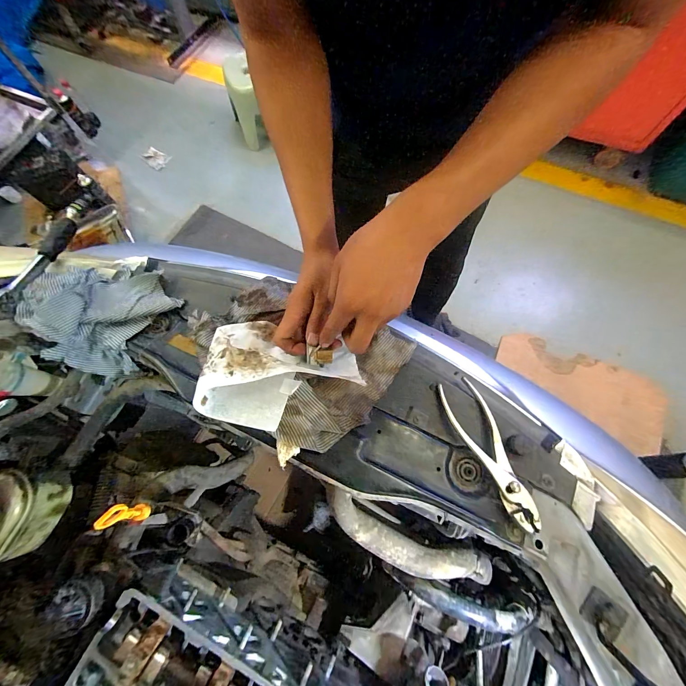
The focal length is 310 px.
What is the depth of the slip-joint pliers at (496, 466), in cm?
40.8
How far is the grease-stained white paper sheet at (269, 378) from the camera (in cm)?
39.9
